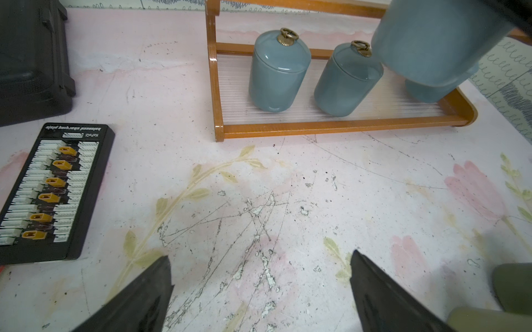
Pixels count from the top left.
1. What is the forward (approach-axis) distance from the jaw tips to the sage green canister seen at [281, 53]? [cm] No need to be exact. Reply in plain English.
The axial distance from the jaws to the sage green canister seen at [281, 53] is 19 centimetres.
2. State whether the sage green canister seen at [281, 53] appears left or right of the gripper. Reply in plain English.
Measured against the claw, the sage green canister seen at [281, 53] lies right.
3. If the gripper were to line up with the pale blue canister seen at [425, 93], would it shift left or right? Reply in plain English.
Compared with the jaws, the pale blue canister seen at [425, 93] is off to the right.
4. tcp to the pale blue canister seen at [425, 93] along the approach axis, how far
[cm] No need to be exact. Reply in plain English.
The approach-axis offset between the TCP and the pale blue canister seen at [425, 93] is 31 centimetres.
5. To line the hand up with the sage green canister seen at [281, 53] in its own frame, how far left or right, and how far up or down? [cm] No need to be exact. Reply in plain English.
The sideways and vertical offset from the gripper's axis to the sage green canister seen at [281, 53] is 2 centimetres right and 9 centimetres up.
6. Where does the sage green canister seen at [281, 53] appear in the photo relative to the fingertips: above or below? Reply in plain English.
The sage green canister seen at [281, 53] appears above the fingertips in the photo.
